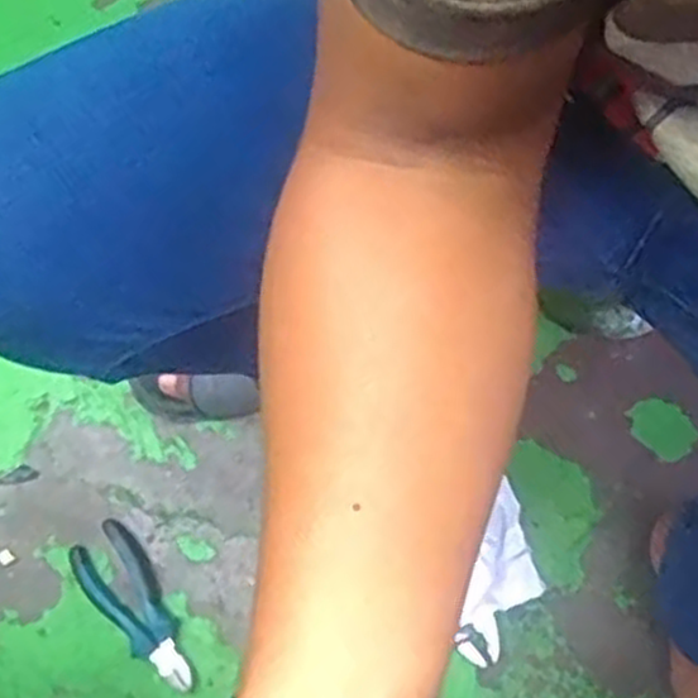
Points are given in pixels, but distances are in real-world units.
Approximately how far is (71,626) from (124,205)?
52.7cm

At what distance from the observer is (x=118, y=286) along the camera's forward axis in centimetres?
41.1

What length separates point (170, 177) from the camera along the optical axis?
41.4 centimetres

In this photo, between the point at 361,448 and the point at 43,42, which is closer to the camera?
the point at 361,448

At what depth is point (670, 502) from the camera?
787 millimetres

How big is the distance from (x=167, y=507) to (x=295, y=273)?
0.537m

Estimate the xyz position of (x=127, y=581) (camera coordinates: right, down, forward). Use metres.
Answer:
(-0.193, 0.201, 0.809)

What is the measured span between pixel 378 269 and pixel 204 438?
54.9 cm

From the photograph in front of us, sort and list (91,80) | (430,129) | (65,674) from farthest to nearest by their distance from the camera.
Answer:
(65,674) > (91,80) > (430,129)

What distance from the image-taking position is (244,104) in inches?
16.73

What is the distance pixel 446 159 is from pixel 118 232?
0.541 feet

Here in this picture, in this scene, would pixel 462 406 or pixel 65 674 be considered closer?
pixel 462 406

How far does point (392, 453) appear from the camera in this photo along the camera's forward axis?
1.025 ft

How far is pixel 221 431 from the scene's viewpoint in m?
0.839

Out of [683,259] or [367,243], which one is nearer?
[367,243]

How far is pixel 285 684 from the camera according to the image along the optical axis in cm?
30.3

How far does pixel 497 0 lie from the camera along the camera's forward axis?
0.258 m

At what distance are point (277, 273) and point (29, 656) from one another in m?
0.607

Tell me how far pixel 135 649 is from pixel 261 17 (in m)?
0.547

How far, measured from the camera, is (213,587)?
0.809 meters

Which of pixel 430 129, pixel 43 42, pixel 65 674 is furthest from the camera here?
pixel 43 42

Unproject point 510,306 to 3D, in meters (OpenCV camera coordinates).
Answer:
(0.059, -0.016, 0.337)

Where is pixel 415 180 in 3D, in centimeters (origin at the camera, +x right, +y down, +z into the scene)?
(2.3, -6.0, 32.0)
